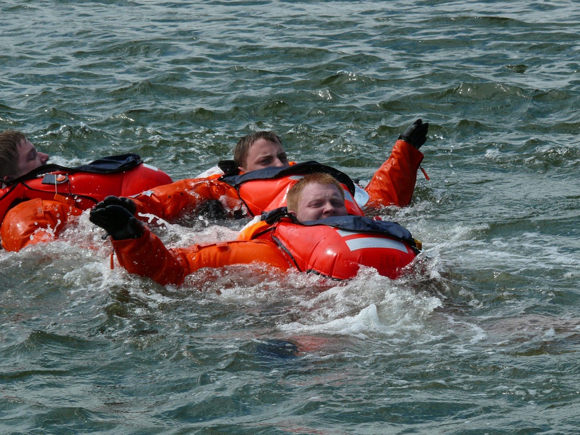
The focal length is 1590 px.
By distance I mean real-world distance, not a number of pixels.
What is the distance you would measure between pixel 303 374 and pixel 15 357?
74.8 inches

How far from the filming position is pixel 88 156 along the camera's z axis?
19946 mm

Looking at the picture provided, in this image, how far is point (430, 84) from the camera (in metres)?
23.8

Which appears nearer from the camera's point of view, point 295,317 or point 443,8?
point 295,317

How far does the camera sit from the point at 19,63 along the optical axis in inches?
1063

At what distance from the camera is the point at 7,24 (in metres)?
31.5

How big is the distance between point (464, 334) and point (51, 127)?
40.1ft

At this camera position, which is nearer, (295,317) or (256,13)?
(295,317)

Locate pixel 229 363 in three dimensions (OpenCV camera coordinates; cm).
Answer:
(-36, 88, 958)

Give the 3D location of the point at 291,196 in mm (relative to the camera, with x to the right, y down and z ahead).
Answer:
(14, -182, 13453)

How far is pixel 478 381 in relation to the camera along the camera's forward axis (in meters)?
8.81

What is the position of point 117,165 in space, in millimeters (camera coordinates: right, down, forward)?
(-1730, -527, 15940)

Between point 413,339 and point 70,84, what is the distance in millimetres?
15770

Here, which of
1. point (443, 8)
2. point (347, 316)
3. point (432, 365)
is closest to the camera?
point (432, 365)

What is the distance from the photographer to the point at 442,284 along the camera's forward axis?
1204 cm

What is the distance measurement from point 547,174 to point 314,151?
333cm

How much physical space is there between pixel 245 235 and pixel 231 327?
2700 millimetres

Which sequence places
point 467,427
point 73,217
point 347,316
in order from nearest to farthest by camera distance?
1. point 467,427
2. point 347,316
3. point 73,217

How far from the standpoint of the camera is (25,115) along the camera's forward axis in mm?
22489

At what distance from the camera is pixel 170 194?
1547 centimetres

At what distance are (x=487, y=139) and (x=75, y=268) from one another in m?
8.29

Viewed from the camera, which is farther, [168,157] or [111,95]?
[111,95]

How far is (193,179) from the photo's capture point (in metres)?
16.2
